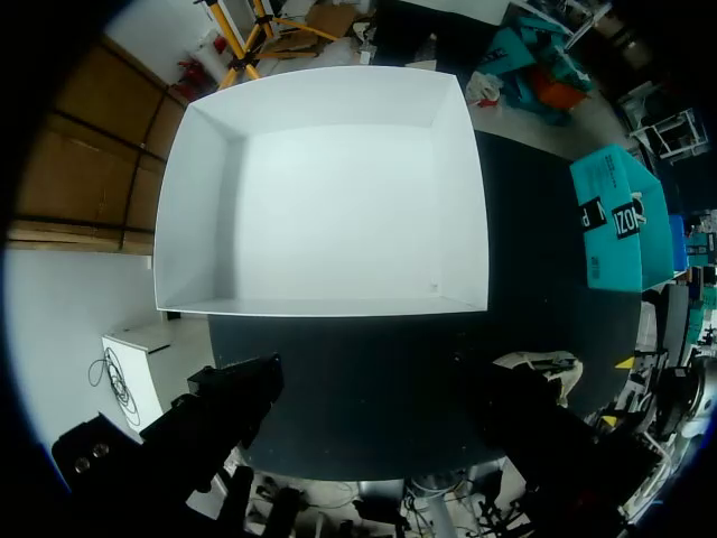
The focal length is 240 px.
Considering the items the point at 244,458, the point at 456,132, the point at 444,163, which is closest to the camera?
the point at 456,132

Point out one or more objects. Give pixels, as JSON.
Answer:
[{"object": "teal box", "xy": [616, 219]}, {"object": "sneaker", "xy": [549, 368]}]

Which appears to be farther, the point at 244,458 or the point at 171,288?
the point at 244,458

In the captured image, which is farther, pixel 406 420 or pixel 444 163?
pixel 406 420

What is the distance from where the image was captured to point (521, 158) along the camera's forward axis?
1.146ft

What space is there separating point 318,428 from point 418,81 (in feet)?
1.84

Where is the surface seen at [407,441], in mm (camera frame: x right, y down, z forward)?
(69, 296, 351)

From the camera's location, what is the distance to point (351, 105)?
288 millimetres

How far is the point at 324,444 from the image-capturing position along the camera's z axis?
0.35 m

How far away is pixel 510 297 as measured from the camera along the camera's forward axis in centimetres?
35.2

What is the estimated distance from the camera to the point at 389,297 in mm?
345

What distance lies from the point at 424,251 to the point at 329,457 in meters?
0.41

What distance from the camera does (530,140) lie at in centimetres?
110.1

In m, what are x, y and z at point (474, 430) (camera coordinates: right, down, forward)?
(0.204, 0.297, 0.354)

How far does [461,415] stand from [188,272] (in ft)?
1.66

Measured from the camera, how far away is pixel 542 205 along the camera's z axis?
35.2 cm

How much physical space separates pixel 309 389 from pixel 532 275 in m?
0.43

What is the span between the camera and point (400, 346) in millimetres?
347
